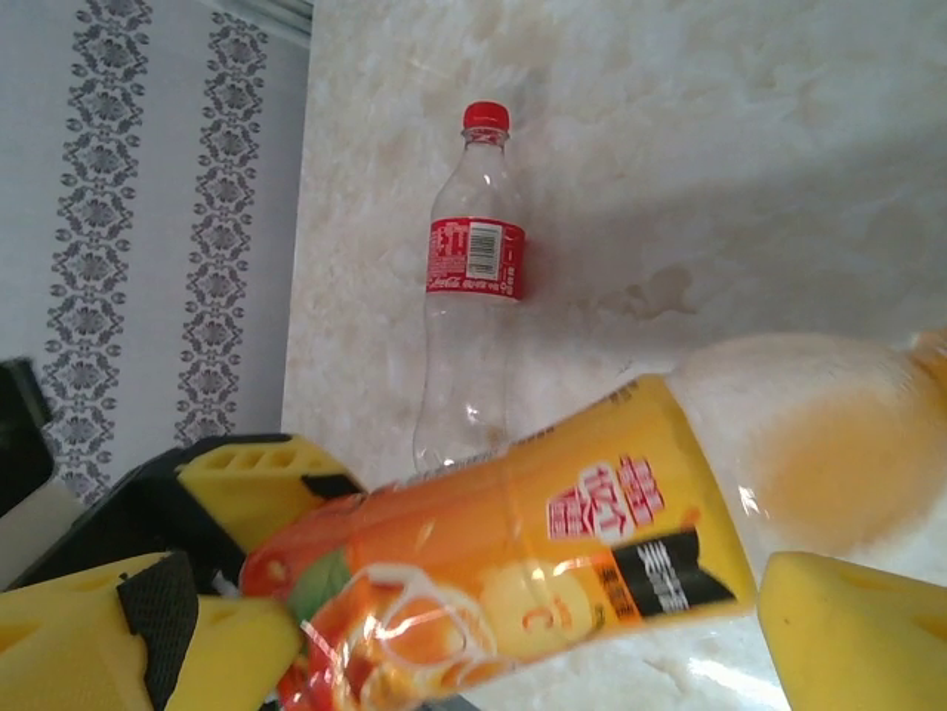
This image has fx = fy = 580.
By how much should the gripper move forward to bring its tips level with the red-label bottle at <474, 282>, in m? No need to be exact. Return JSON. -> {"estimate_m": 0.26}
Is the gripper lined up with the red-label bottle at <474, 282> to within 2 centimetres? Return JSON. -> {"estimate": false}
